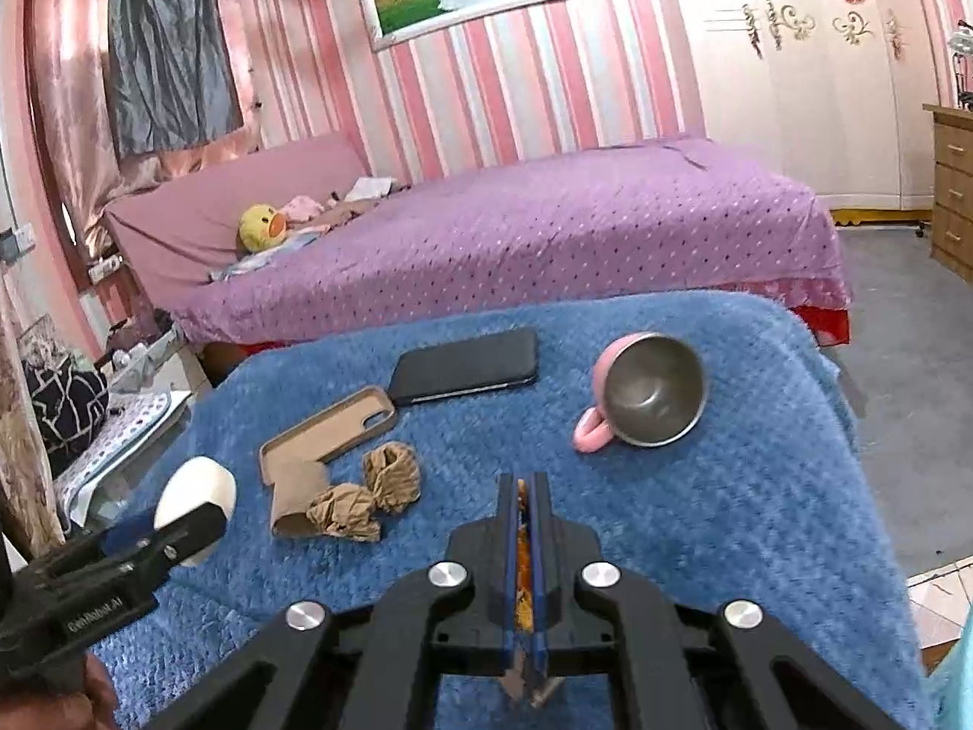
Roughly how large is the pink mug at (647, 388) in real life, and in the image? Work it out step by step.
Actual span: about 7.8 cm
Edge pixels: (630, 444), (665, 335)
Apparent span = sqrt((665 - 630)^2 + (444 - 335)^2) = 114 px
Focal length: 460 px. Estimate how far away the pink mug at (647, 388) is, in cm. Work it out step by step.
Depth = focal length * actual span / apparent span = 460 * 7.8 / 114 = 31.5 cm
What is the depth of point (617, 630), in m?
0.06
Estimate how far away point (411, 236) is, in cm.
124.4
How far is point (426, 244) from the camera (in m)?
1.13
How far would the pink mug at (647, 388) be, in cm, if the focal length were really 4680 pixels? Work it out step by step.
Depth = focal length * actual span / apparent span = 4680 * 7.8 / 114 = 320.2 cm
